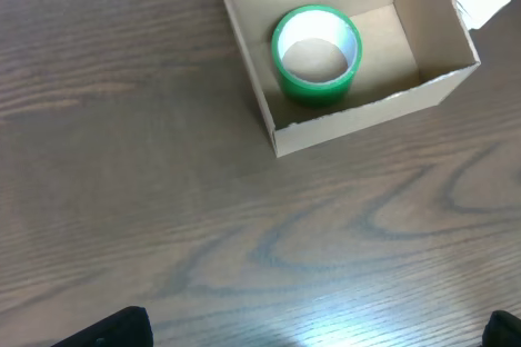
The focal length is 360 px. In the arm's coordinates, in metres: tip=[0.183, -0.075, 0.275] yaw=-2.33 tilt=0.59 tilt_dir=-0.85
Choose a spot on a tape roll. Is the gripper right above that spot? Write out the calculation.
Tape roll: at (313, 21)
Spot straight below the gripper: (294, 268)
Offset right in the picture ~ 0.014 m
Offset up in the picture ~ 0.257 m
Picture right, in the arm's axes = (cos(yaw), sin(yaw)) = (cos(-2.33), sin(-2.33)) = (-0.688, -0.725)
Picture up, in the arm's axes = (-sin(yaw), cos(yaw)) = (0.725, -0.688)
Move = offset right * picture right + offset up * picture up = 0.014 * (-0.688, -0.725) + 0.257 * (0.725, -0.688) = (0.177, -0.187) m
Goal = tip + move = (0.183, -0.075) + (0.177, -0.187) = (0.360, -0.262) m
Length of the move = sqrt(0.177**2 + (-0.187)**2) = 0.257 m
Lined up (within 0.02 m)? 0.257 >= 0.02, so no
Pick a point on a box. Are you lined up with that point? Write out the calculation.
Box: at (419, 60)
Spot straight below the gripper: (294, 268)
Offset right in the picture ~ 0.134 m
Offset up in the picture ~ 0.232 m
Picture right, in the arm's axes = (cos(yaw), sin(yaw)) = (cos(-2.33), sin(-2.33)) = (-0.688, -0.725)
Picture up, in the arm's axes = (-sin(yaw), cos(yaw)) = (0.725, -0.688)
Move = offset right * picture right + offset up * picture up = 0.134 * (-0.688, -0.725) + 0.232 * (0.725, -0.688) = (0.076, -0.257) m
Goal = tip + move = (0.183, -0.075) + (0.076, -0.257) = (0.259, -0.332) m
Length of the move = sqrt(0.076**2 + (-0.257)**2) = 0.268 m
Lined up (within 0.02 m)? 0.268 >= 0.02, so no
